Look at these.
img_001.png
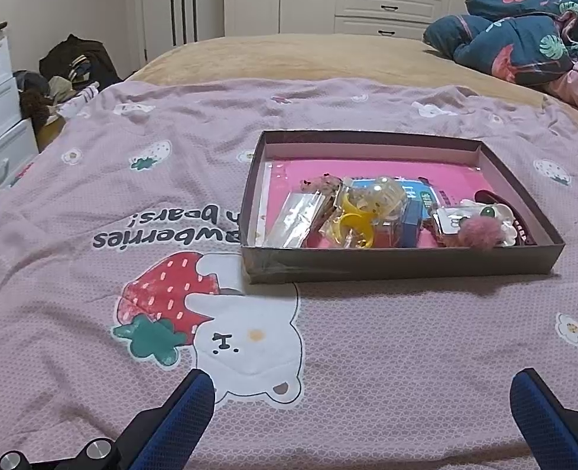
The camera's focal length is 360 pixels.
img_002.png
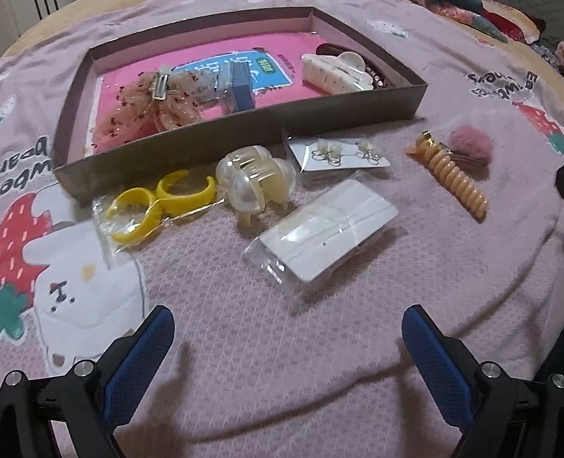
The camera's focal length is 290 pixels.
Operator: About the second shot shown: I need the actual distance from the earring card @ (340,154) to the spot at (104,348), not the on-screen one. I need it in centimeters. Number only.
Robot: 18
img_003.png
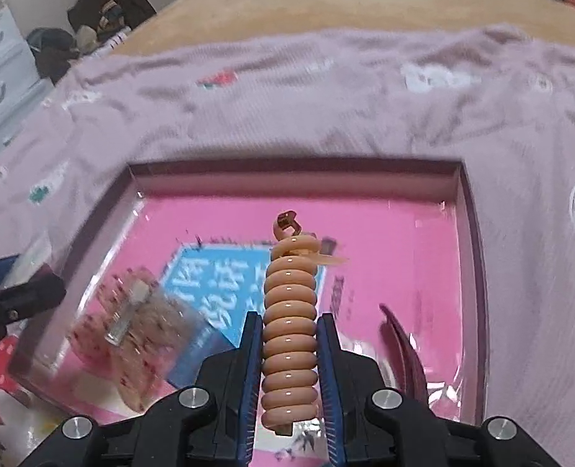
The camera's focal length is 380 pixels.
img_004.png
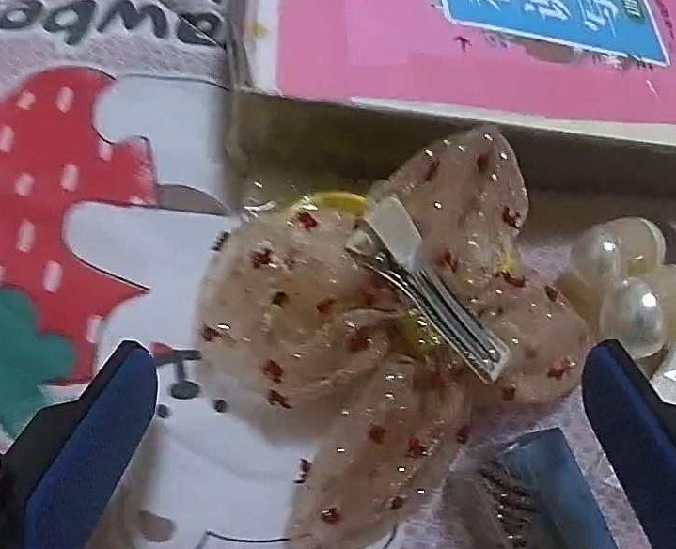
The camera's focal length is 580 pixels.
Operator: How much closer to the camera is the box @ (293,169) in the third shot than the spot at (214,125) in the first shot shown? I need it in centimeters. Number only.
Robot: 24
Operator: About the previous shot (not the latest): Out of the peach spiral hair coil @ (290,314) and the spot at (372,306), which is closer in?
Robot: peach spiral hair coil @ (290,314)
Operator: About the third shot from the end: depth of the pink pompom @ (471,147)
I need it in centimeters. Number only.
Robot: 18
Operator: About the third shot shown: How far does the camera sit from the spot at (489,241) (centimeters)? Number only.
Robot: 24
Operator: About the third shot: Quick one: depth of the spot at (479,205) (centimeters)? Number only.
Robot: 26
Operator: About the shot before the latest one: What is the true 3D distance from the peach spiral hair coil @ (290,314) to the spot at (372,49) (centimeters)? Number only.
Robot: 45
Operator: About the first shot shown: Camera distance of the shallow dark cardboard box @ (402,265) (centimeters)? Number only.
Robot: 28
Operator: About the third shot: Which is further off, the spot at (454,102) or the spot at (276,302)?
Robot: spot at (454,102)
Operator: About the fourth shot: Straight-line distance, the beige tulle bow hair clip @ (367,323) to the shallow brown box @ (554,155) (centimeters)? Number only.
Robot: 9
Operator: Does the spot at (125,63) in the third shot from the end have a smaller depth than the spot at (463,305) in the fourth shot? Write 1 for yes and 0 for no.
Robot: 0
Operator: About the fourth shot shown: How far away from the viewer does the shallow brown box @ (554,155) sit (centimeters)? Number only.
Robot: 17
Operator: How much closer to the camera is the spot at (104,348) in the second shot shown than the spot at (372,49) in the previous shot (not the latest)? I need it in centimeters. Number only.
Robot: 34
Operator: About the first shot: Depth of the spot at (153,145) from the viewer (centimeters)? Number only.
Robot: 50
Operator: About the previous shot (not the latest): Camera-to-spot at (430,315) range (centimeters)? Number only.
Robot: 22
